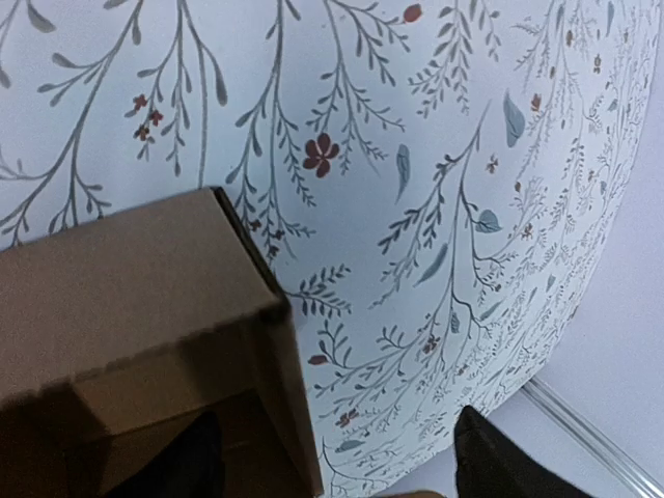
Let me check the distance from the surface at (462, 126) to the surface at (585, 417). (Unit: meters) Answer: 0.639 m
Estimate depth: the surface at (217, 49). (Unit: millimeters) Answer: 83 mm
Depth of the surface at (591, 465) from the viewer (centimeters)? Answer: 42.7 cm
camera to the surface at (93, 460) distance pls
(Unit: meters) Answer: 0.111 m
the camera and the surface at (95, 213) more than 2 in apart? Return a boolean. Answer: True
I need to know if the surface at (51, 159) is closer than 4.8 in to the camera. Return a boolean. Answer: True
